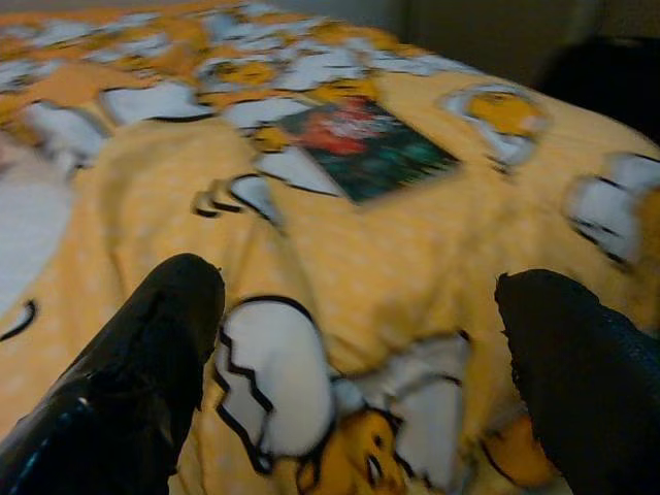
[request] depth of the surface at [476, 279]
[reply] 0.379 m
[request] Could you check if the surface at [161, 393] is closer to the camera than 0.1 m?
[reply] yes
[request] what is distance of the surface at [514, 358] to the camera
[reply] 0.097 m
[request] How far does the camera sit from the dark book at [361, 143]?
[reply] 0.489 m
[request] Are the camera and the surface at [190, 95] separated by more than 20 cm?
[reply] yes
